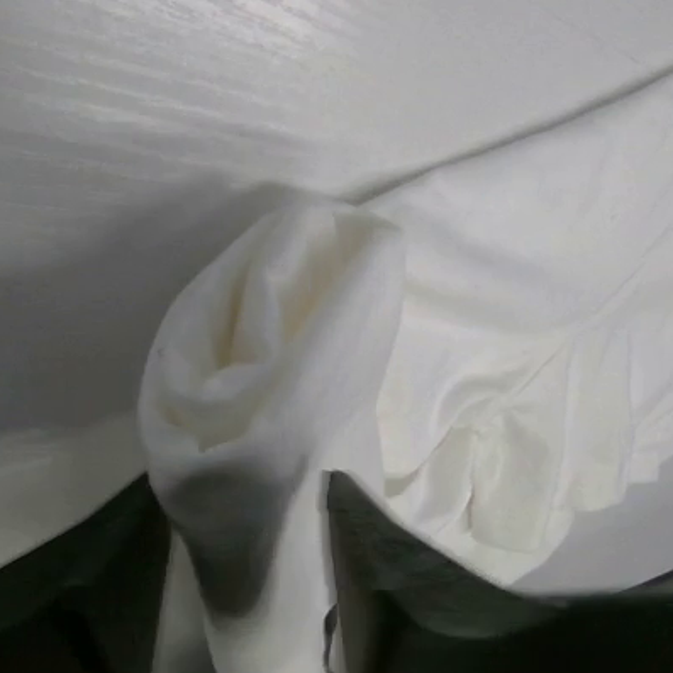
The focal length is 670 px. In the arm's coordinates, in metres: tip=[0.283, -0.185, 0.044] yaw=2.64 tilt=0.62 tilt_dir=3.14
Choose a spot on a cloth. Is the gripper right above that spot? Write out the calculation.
Cloth: at (495, 341)
Going straight down, the gripper lands at: (246, 481)
Offset right in the picture ≈ 0.108 m
Offset up in the picture ≈ -0.008 m, ignoring height (the point only appears above the landing spot because of the viewpoint)
Picture right, in the arm's axes = (cos(yaw), sin(yaw)) = (cos(2.64), sin(2.64)) = (-0.877, 0.481)
Picture up, in the arm's axes = (-sin(yaw), cos(yaw)) = (-0.481, -0.877)
Move = offset right · picture right + offset up · picture up = 0.108 · (-0.877, 0.481) + (-0.008) · (-0.481, -0.877) = (-0.091, 0.059) m
Goal = tip + move = (0.283, -0.185) + (-0.091, 0.059) = (0.192, -0.126) m
Distance to move = √((-0.091)² + 0.059²) = 0.108 m
Lined up (within 0.02 m)? 0.108 ≥ 0.02, so no
